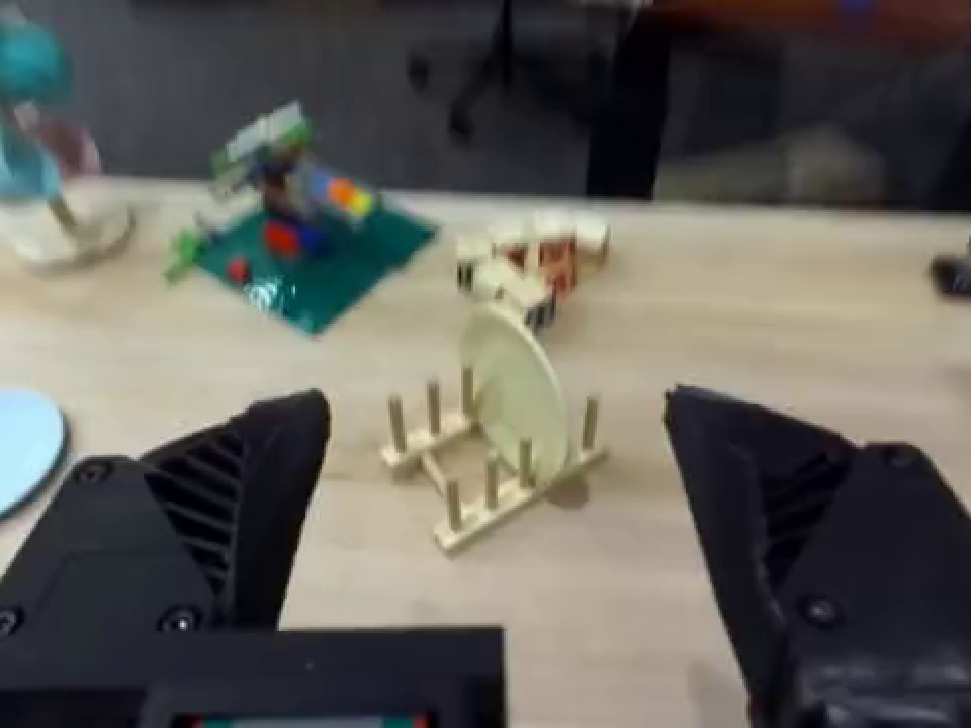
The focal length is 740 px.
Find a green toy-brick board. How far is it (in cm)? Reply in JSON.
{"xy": [306, 290], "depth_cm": 60.4}
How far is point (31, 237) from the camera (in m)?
0.647
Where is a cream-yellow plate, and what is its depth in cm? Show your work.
Position in the image: (516, 385)
Edge pixels: (486, 304), (545, 482)
Apparent span = sqrt((545 - 486)**2 + (482 - 304)**2) = 188 px
Physical span ~ 11.4 cm
Distance from the camera = focal length * physical span / apparent span = 740 * 11.4 / 188 = 44.9 cm
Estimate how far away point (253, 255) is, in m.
0.632
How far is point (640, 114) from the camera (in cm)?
148.5
